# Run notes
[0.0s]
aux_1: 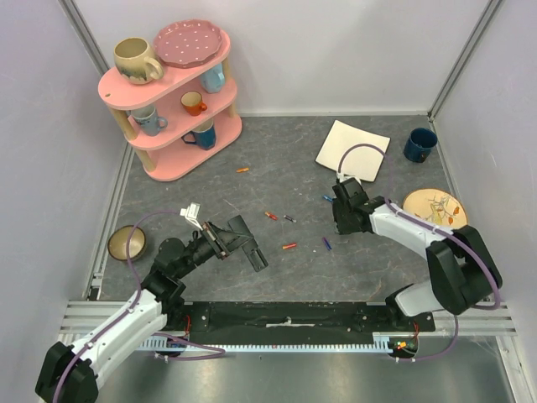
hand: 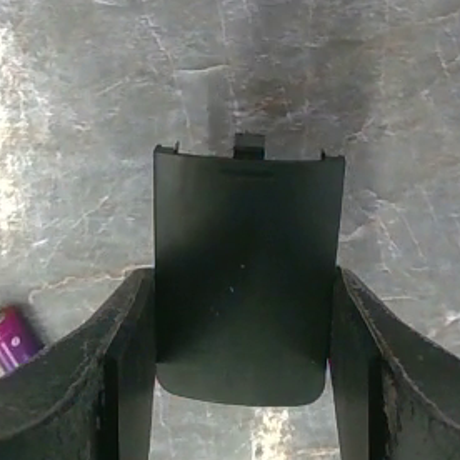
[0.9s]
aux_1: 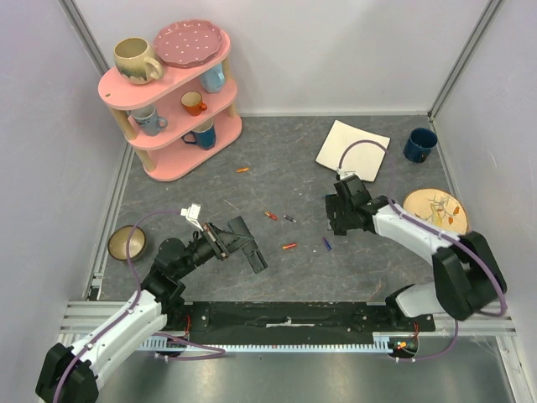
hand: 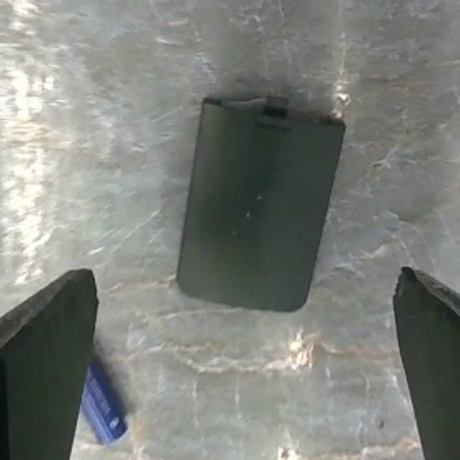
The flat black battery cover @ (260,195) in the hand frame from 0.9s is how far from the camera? Estimated at 17.5cm.
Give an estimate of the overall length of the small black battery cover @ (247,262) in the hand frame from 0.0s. I'd put the small black battery cover @ (247,262) in the hand frame from 0.0s at 5.8cm.
